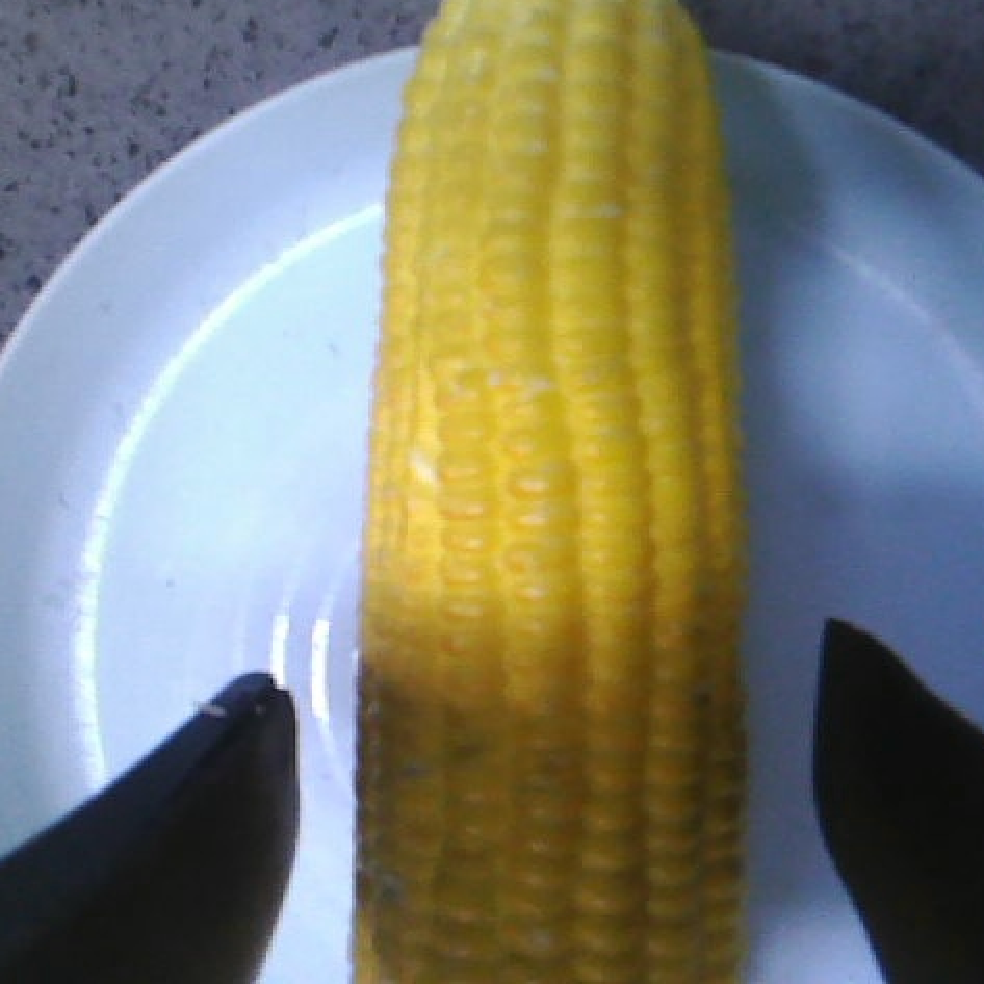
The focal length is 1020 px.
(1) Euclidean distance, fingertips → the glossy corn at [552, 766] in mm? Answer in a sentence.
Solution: Distance from the claw tips to the glossy corn at [552, 766] is estimated at 8 mm.
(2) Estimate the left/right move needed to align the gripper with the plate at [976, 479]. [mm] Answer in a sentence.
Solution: Taken left-right from the claw, the plate at [976, 479] is located 57 mm right.
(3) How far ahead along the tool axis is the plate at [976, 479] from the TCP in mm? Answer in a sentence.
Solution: Counting only the direction the gripper points, the plate at [976, 479] is ahead of the jaw tips by 36 mm.
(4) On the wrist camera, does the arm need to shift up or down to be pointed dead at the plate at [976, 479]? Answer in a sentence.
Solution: As shown by the wrist cam, the gripper reaches the plate at [976, 479] in aim by moving up.
